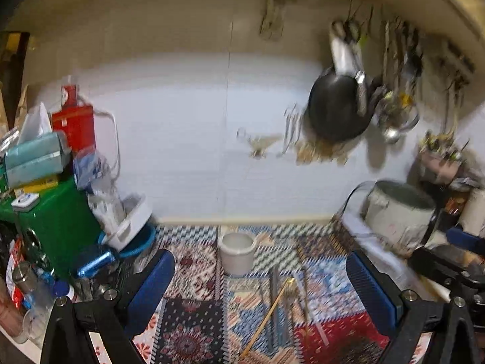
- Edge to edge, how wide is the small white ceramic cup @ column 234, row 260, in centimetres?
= 8.5
